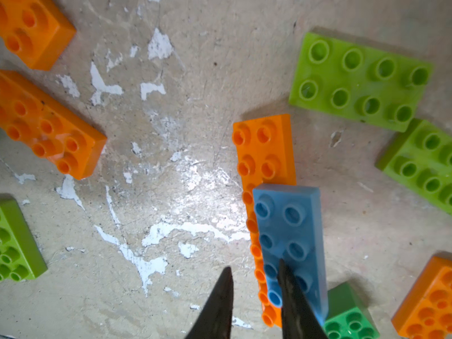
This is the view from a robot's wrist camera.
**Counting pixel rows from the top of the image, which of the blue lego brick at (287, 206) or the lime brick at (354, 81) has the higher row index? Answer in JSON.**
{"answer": "the blue lego brick"}

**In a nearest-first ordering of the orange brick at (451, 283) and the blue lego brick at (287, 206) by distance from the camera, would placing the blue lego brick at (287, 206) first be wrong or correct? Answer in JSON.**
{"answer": "correct"}

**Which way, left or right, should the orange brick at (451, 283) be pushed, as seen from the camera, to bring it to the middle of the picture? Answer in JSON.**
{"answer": "left"}

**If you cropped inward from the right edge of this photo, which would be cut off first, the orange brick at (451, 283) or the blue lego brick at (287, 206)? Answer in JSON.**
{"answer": "the orange brick"}

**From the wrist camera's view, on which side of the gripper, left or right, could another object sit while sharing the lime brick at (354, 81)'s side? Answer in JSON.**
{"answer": "right"}

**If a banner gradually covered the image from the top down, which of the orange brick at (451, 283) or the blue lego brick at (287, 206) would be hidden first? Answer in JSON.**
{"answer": "the blue lego brick"}

